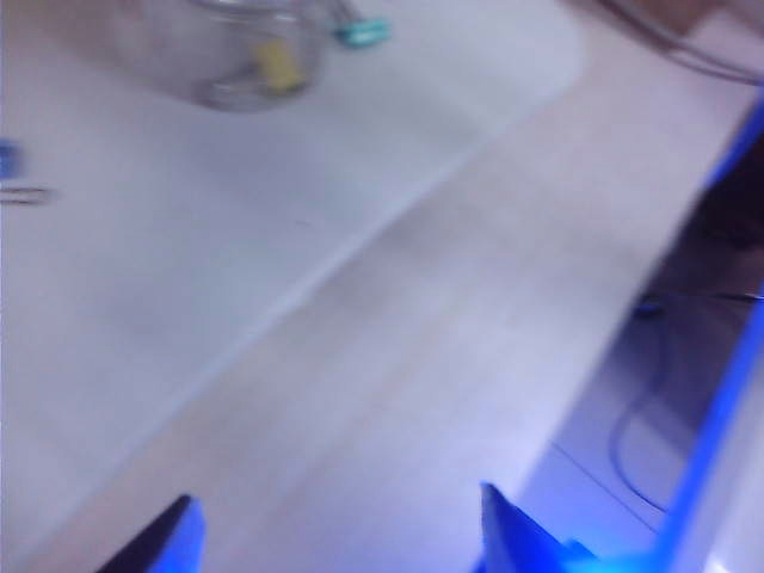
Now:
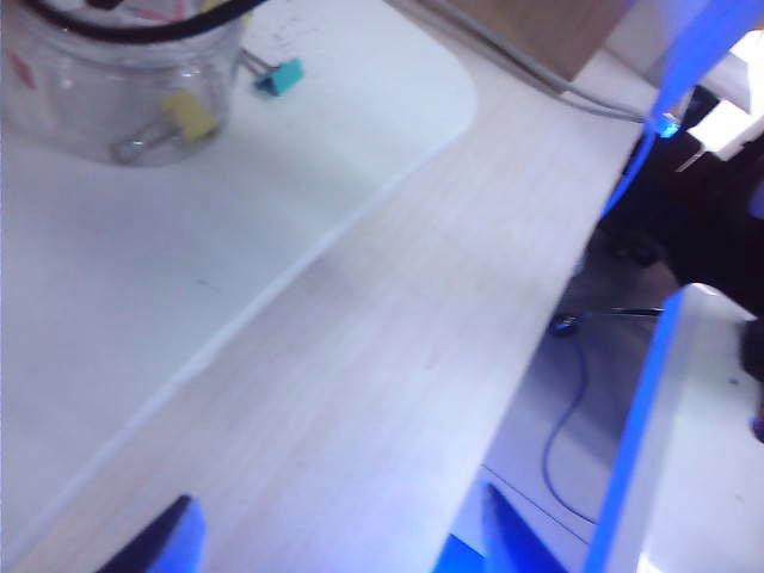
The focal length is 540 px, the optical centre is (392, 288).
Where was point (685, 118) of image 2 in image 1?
out of view
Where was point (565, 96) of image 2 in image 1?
[675, 53]
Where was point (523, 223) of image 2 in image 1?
[620, 187]
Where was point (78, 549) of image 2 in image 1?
[178, 461]
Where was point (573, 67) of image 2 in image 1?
[687, 22]
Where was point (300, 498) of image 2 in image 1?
[379, 438]
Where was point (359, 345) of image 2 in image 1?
[443, 299]
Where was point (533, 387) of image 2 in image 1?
[609, 367]
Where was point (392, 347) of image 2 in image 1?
[475, 304]
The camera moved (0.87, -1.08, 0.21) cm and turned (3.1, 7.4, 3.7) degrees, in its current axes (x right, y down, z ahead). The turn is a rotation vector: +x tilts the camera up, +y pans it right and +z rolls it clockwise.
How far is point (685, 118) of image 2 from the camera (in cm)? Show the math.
In image 1: out of view, so can't triangulate
Depth ≈ 118.5 cm
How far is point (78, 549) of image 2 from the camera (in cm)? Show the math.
In image 1: (178, 461)
Lens distortion: small
With the camera's turn undone = (178, 461) rotated by (-3.1, -7.4, -3.7) degrees = (101, 523)
Shift in y = 523 - 549 = -26 px
Pixels from centre = 523 - 288 = 235 px
Depth = (focal length * move down - pixels from centre * move ahead) / shift = (540 * (-1.08) - 235 * 0.21) / (-26) = (-583.2 - 49.35) / (-26) = -632.55 / (-26) = 24.3 cm
